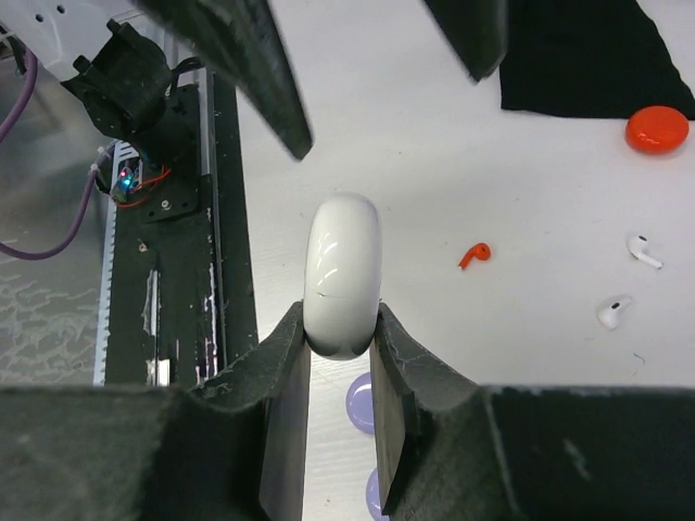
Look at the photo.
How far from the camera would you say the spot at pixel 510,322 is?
approximately 14.1 inches
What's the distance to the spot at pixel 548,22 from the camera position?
approximately 17.9 inches
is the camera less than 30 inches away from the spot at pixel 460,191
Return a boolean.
true
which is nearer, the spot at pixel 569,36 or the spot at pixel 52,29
the spot at pixel 52,29
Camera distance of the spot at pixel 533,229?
approximately 15.2 inches
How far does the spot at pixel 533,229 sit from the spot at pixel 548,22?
approximately 9.6 inches
